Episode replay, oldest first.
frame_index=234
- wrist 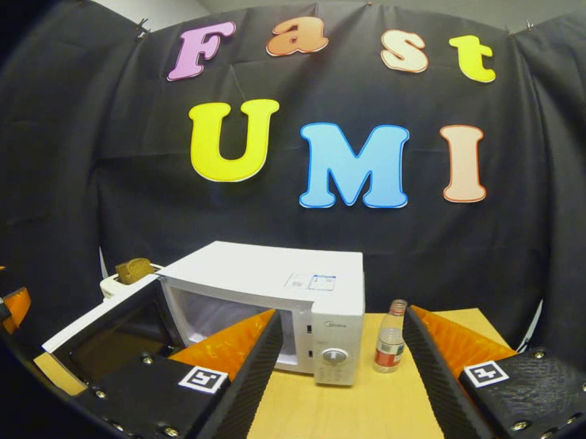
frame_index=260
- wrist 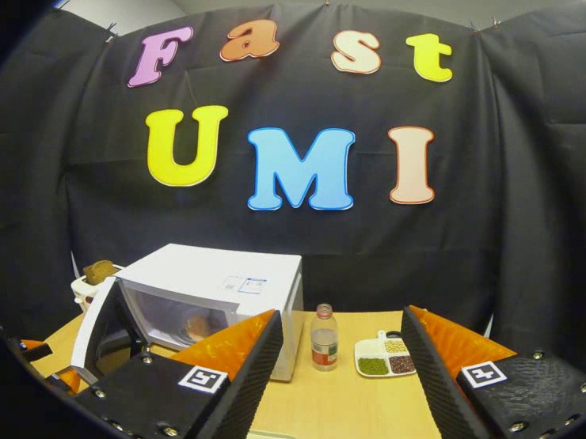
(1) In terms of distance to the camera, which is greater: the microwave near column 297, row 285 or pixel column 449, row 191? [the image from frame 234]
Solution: pixel column 449, row 191
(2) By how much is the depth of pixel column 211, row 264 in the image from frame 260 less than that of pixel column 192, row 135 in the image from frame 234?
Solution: 24.3 centimeters
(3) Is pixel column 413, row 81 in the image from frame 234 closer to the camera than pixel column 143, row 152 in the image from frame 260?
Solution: yes
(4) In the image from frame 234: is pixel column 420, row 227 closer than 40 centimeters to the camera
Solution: no
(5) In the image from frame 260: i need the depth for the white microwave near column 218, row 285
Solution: 46.7 centimeters
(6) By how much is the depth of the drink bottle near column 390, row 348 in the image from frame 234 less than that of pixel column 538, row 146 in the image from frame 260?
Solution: 6.3 centimeters
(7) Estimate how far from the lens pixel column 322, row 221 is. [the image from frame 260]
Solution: 81.8 centimeters
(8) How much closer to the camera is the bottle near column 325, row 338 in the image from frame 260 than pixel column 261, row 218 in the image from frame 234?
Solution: 36.4 centimeters
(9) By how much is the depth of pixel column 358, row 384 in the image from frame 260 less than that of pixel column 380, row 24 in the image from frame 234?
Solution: 20.8 centimeters
